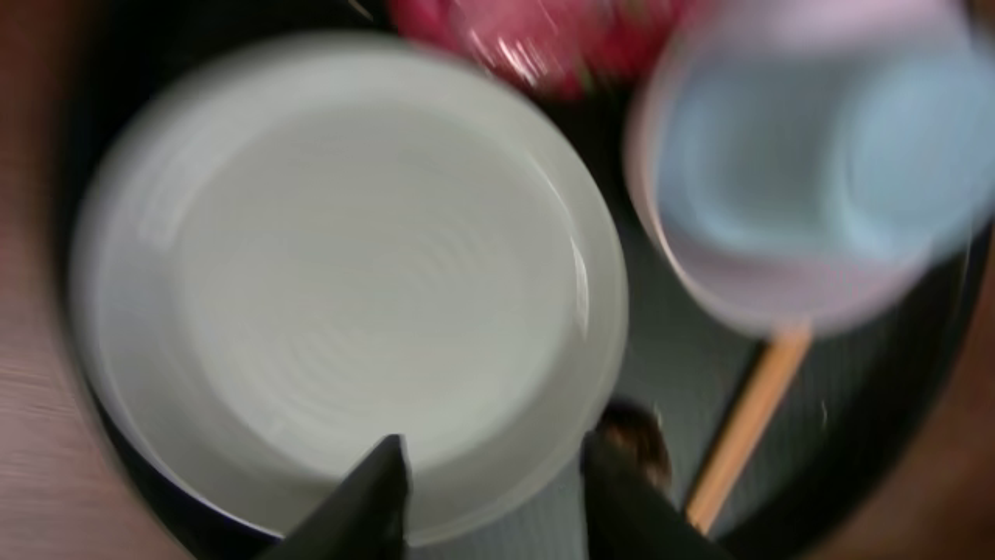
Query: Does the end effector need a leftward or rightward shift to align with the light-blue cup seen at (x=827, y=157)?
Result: right
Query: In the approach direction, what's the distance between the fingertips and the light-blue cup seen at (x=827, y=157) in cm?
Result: 5.9
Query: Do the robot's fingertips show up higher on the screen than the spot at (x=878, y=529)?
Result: yes
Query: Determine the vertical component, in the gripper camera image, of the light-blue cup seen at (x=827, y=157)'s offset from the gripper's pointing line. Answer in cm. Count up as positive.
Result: 4.4
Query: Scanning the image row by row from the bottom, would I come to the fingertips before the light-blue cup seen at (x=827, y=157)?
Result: yes
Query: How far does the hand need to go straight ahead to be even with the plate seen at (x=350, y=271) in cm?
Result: 9.9
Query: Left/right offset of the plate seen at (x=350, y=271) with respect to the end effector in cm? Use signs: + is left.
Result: 5.4
